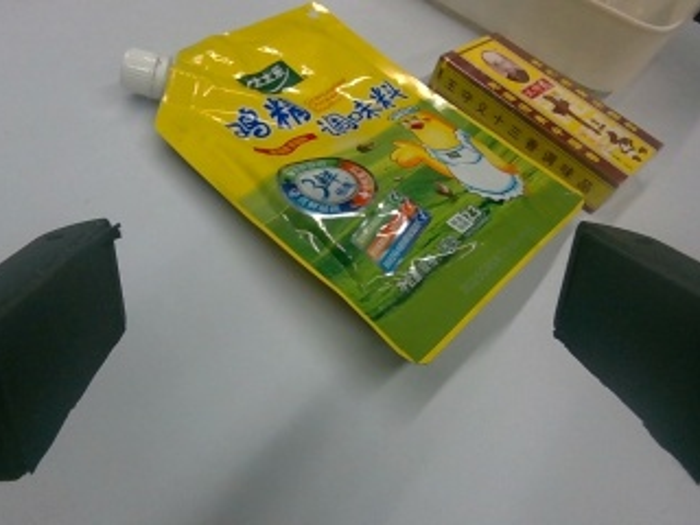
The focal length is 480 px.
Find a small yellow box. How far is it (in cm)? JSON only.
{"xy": [543, 114], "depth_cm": 25.5}
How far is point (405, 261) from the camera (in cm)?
18.0
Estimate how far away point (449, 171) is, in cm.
21.3
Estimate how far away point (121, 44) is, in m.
0.262
